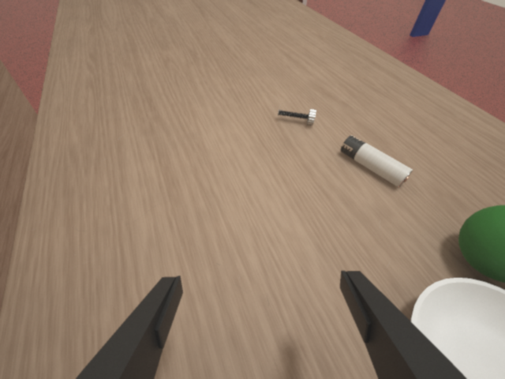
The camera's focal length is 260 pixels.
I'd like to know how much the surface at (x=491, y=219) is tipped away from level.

50 deg.

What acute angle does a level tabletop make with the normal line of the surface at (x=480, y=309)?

49 deg.

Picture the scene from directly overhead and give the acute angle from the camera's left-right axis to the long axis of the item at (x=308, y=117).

12 deg.

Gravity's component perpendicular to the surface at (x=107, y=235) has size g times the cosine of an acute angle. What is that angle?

0 deg.

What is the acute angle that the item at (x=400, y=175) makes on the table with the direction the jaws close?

49 deg.

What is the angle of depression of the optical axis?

49 deg.

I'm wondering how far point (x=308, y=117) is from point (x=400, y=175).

123 millimeters.

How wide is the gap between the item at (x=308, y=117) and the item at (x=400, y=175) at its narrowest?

49 millimeters.

